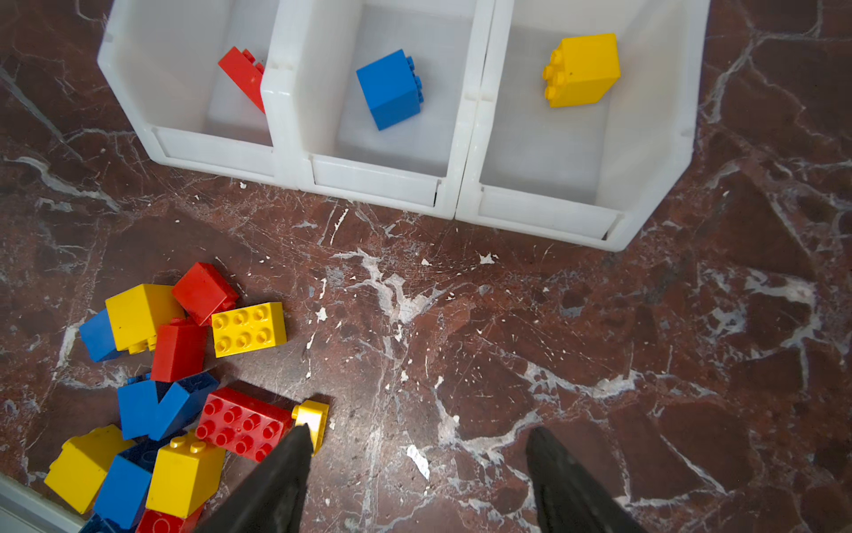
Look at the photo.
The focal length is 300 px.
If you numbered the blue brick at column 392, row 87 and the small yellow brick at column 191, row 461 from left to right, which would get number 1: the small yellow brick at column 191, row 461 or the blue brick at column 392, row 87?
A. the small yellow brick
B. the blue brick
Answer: A
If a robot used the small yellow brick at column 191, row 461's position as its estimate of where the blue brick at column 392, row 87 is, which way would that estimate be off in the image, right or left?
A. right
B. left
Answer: B
